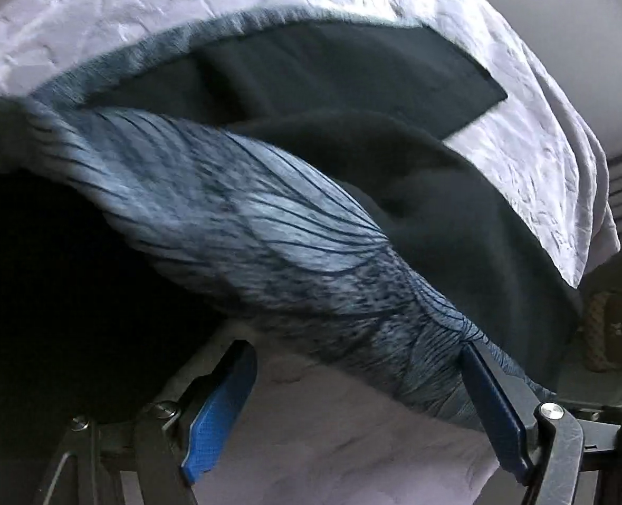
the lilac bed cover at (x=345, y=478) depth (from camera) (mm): 134
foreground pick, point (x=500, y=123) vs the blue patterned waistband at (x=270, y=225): blue patterned waistband at (x=270, y=225)
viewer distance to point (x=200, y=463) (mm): 65
